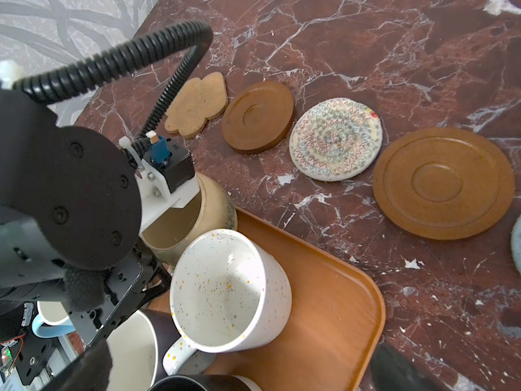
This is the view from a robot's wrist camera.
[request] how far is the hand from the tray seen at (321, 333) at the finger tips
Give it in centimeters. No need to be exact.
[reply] 20
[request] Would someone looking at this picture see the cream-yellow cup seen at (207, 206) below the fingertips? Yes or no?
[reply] no
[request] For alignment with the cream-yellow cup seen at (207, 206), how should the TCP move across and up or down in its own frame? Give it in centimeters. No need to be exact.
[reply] left by 2 and down by 3
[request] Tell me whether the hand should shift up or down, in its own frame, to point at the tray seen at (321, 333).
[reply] down
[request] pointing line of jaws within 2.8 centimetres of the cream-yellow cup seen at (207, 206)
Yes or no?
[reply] no
